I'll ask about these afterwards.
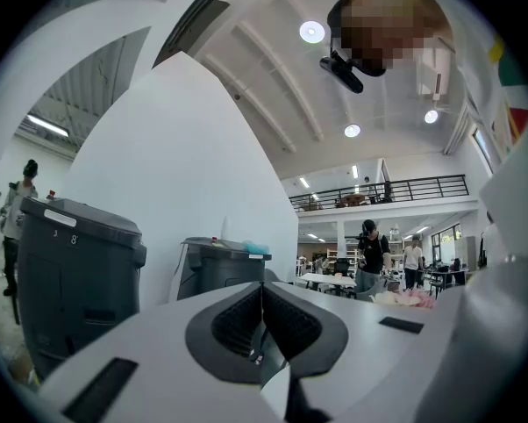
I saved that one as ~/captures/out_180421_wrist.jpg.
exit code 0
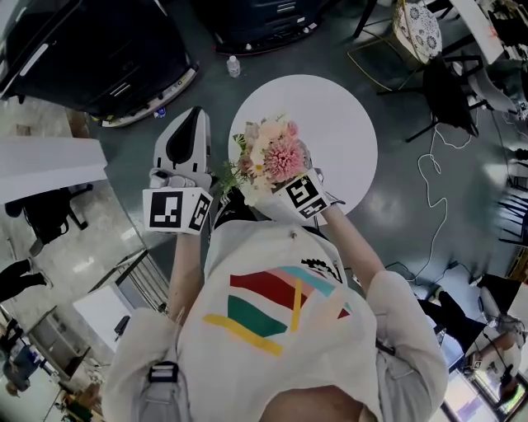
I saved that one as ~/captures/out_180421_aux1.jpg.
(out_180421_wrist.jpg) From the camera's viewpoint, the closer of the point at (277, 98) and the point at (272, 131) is the point at (277, 98).
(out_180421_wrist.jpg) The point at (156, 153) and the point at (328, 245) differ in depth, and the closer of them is the point at (156, 153).
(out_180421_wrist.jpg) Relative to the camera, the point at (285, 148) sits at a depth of 573 centimetres.
